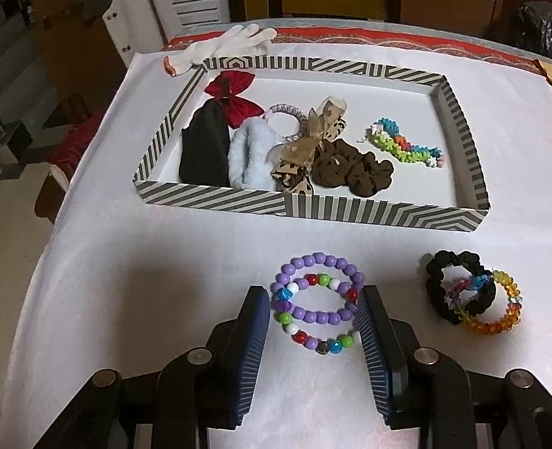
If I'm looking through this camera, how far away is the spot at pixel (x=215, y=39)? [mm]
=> ~486 millimeters
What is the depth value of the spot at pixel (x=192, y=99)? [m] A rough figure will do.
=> ~0.38 meters
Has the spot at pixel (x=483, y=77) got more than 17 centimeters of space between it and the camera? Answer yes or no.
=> Yes
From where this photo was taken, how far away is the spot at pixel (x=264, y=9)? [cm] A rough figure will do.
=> ~93 centimeters
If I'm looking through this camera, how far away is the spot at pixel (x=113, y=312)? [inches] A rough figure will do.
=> ~10 inches
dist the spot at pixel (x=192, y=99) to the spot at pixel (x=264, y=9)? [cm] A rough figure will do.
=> ~79 centimeters
